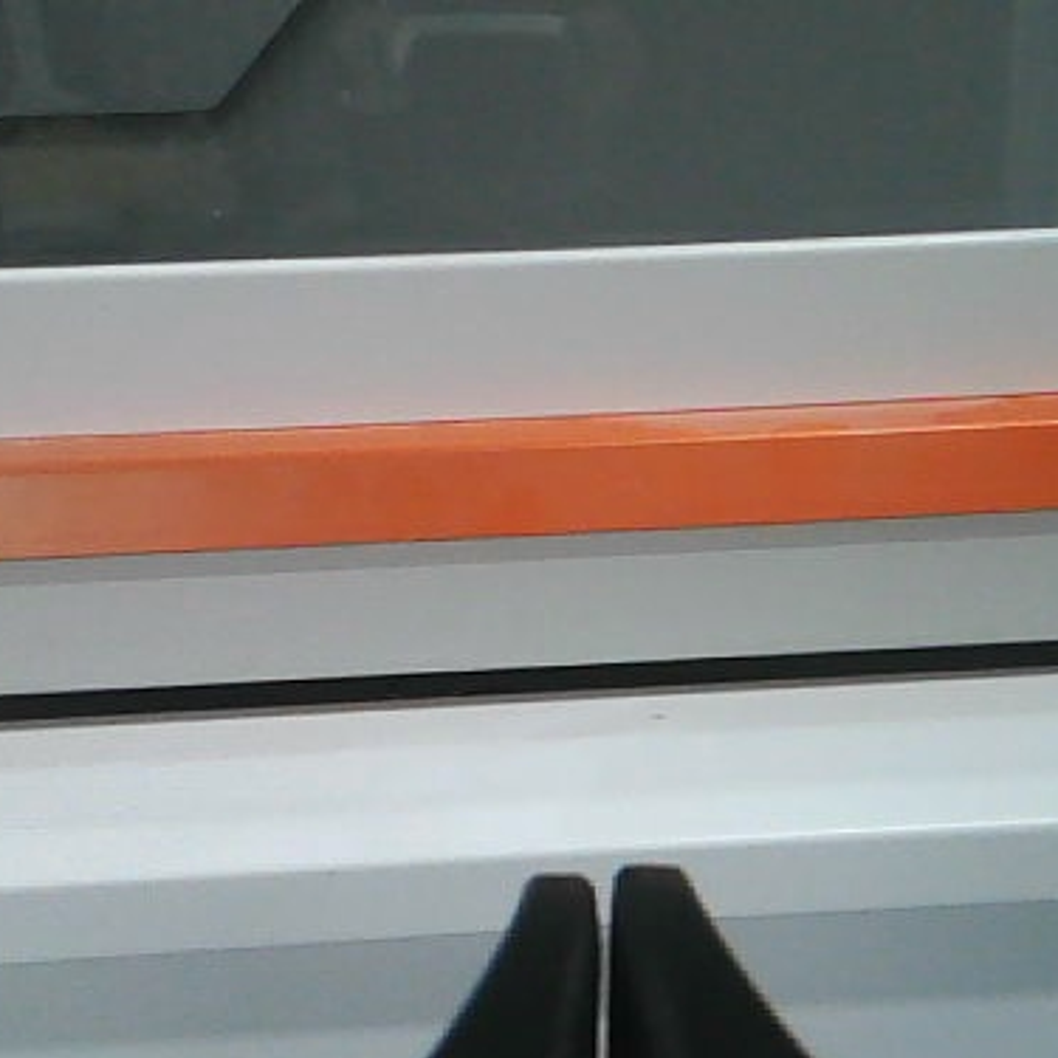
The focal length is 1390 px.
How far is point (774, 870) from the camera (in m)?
0.294
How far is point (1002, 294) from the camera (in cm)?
31.3
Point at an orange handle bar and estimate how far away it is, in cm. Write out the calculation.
Position in the image: (636, 475)
Endpoints: (632, 414), (637, 527)
Span in pixels = sqrt((637 - 632)**2 + (527 - 414)**2) = 113 px
Physical span ~ 2.6 cm
Distance = focal length * physical span / span in pixels = 1390 * 2.6 / 113 = 32.0 cm
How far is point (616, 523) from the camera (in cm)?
30.5
